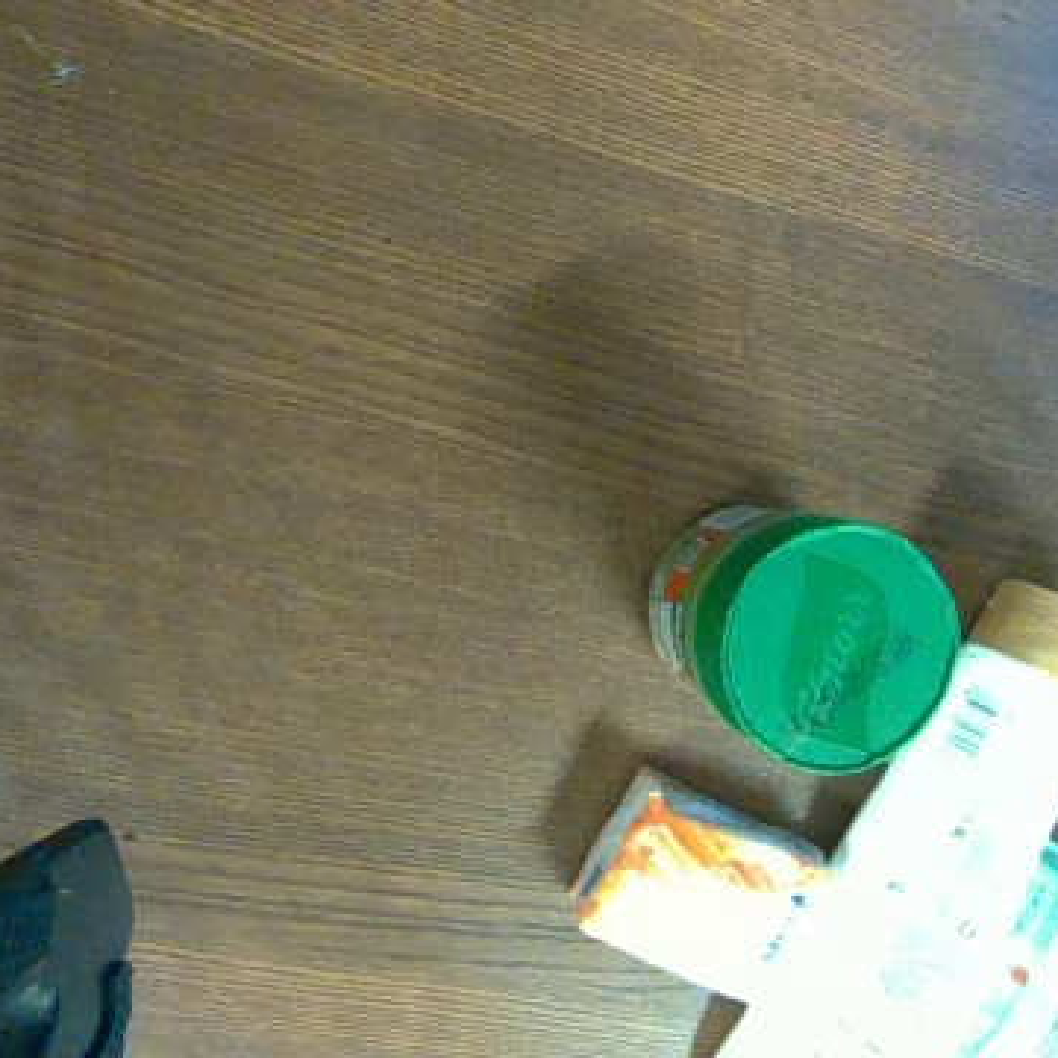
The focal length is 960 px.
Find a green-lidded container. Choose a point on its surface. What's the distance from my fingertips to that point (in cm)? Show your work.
Where the fingertips would meet: pixel (595, 868), depth ≈ 9.5 cm
Green-lidded container: pixel (800, 603), depth ≈ 24.2 cm
Forward = object depth - fingertip depth = 24.2 - 9.5 = 14.7 cm
Right of the fingertips ≈ 5.1 cm
Down from the fingertips ≈ -1.5 cm
Straight-line distance = √(forward² + right² + down²) = √(14.7² + 5.1² + (-1.5)²) = 15.6 cm
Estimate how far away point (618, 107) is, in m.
0.31
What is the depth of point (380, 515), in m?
0.31
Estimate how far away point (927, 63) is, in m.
0.33
